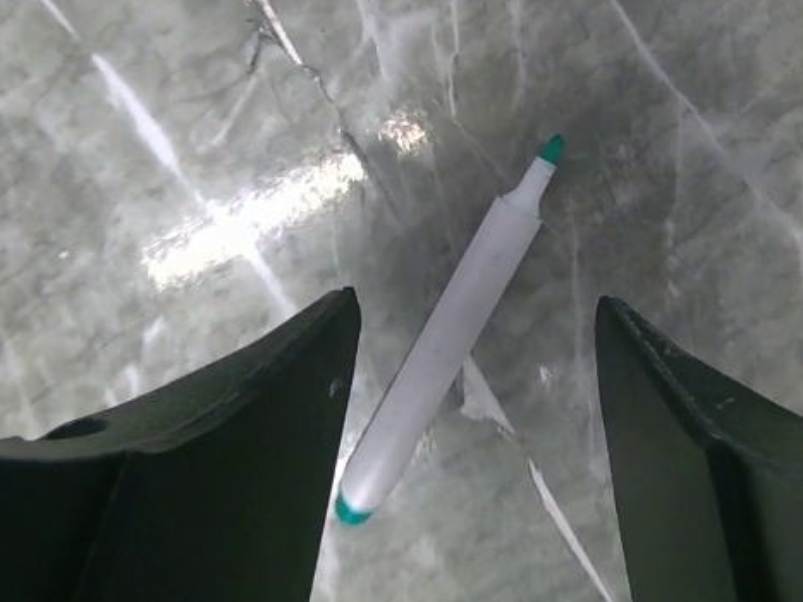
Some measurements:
- the blue cap at pixel column 346, row 513 L/R: Left.
